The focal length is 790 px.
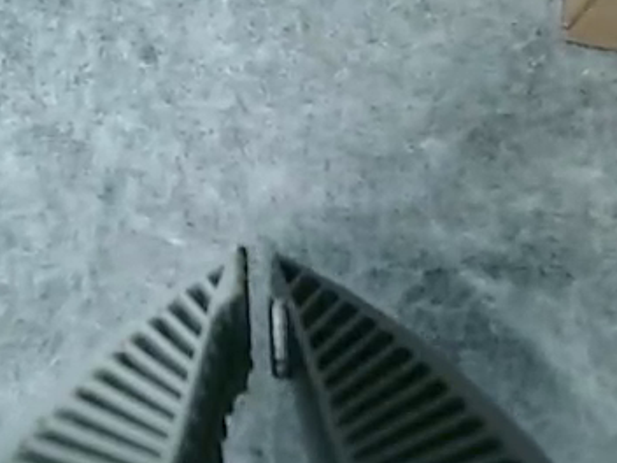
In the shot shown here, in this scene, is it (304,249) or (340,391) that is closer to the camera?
(340,391)

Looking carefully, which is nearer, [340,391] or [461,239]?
[340,391]

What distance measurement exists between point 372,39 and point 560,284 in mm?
67

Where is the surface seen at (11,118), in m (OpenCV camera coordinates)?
(-0.062, -0.024, 0.166)

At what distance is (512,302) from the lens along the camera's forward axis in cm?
16.0

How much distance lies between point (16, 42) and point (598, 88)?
12.8 centimetres

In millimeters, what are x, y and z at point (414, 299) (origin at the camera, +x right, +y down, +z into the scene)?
(21, 14, 159)

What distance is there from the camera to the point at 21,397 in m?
0.150

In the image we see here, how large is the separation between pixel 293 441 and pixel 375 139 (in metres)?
0.064

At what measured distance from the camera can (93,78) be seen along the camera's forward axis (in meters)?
0.170

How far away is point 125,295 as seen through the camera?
156mm

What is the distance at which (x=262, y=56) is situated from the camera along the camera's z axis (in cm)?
17.3

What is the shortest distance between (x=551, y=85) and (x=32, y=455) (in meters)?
0.134

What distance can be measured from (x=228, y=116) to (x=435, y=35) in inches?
2.00

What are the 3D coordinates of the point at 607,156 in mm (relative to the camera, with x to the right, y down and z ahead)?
(65, -16, 170)

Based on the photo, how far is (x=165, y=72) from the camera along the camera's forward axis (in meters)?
0.171

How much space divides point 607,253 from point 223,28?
9.6 cm

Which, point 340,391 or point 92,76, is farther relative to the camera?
point 92,76

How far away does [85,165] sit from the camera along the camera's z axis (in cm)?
16.4

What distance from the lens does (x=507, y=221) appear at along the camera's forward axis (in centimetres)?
16.5

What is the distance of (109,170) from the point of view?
0.164 meters
